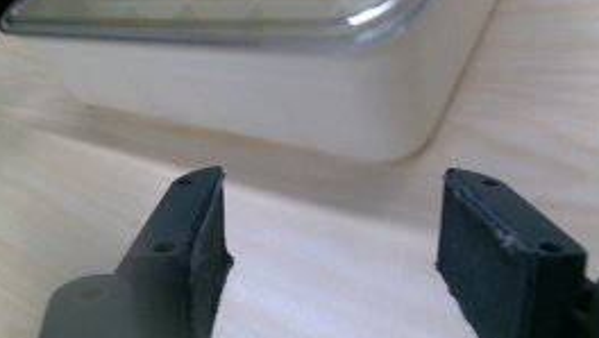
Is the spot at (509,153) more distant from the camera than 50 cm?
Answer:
nope
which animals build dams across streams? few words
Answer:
Beavers, using branches and mud
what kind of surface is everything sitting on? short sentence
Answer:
It's a pale surface with a wood-grain look.
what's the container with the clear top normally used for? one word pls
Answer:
Storage
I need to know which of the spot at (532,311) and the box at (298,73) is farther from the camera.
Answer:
the box at (298,73)
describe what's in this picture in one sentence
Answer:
Two dark gripper fingers are open in front of a whitish container with a clear top, on a light wood-grain surface.
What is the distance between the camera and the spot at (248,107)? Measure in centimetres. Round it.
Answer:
approx. 25 cm
